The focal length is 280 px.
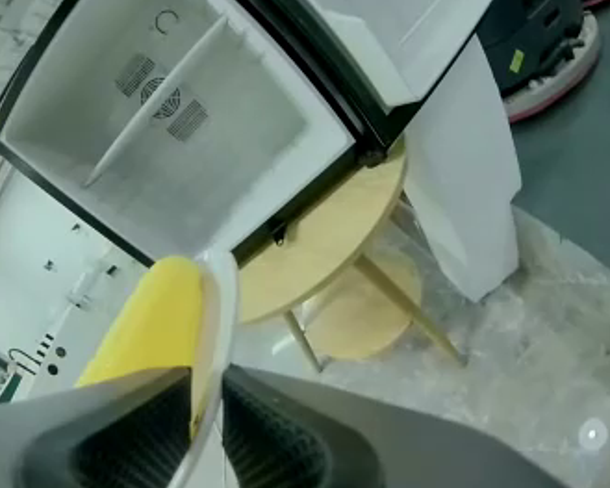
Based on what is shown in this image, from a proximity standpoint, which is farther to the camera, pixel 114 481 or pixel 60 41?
pixel 60 41

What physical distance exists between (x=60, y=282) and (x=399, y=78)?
510.5 cm

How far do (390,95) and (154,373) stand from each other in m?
0.399

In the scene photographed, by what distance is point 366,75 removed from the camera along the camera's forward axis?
1.129 feet

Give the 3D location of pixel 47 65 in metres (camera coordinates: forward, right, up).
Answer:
(0.239, -0.340, 0.260)

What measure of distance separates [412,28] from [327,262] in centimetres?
32.9

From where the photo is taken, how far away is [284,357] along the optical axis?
4.014 ft

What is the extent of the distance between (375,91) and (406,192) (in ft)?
1.761

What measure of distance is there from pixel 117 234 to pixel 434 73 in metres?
0.528

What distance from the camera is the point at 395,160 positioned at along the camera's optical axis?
1.409ft

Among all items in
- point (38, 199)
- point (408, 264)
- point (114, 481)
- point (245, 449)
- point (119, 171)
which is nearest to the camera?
point (114, 481)

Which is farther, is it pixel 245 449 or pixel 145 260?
pixel 145 260

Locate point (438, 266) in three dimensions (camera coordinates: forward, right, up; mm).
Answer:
(1097, 513, -84)

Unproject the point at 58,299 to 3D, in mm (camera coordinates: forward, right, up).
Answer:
(3424, -4012, -1000)

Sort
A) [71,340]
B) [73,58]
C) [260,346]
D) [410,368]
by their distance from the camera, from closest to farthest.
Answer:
[73,58] → [410,368] → [260,346] → [71,340]

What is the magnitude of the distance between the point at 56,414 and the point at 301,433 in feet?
0.216

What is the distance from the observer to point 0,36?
47.77 inches

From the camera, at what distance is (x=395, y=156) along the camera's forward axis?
1.428 ft

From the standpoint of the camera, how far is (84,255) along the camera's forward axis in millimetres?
3383

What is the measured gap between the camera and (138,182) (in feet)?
1.764

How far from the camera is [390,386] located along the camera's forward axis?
2.986ft

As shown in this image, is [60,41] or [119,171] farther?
[119,171]

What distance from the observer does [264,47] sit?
1.150 feet
